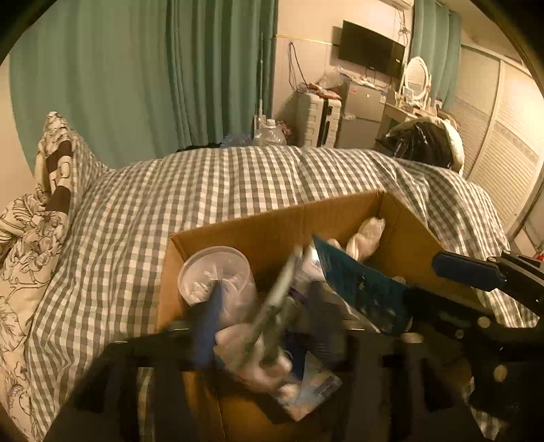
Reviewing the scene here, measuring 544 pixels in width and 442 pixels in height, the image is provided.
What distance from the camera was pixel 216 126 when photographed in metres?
1.830

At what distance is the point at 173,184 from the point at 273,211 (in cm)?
24.2

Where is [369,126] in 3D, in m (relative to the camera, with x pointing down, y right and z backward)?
(-0.944, 0.935, -1.504)

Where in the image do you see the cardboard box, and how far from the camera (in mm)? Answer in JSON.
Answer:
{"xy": [272, 224], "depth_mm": 183}

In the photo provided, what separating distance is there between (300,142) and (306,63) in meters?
0.801

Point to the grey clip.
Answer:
(275, 306)

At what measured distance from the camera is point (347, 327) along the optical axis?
79 mm

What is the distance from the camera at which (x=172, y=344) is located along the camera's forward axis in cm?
6.8

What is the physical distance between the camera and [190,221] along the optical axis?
27.9 centimetres

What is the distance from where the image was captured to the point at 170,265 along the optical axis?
0.506 feet

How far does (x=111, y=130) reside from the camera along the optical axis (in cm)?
70.5

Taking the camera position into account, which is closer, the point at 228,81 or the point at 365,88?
the point at 365,88

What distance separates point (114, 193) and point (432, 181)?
2.148 feet

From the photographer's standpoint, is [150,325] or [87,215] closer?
[150,325]

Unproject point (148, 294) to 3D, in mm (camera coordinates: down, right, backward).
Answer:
(72, -135, -211)

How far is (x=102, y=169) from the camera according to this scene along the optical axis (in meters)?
0.434

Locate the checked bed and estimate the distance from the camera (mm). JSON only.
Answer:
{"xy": [210, 190], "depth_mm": 326}

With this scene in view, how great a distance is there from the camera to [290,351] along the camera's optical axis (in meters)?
0.163

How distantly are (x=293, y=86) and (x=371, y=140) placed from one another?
879 millimetres

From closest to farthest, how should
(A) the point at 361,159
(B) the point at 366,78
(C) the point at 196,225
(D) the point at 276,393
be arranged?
1. (D) the point at 276,393
2. (C) the point at 196,225
3. (A) the point at 361,159
4. (B) the point at 366,78
